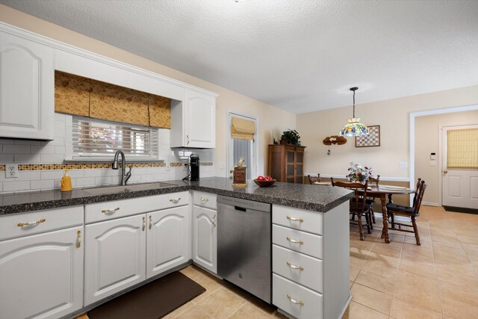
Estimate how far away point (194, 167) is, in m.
2.77
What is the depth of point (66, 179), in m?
1.85
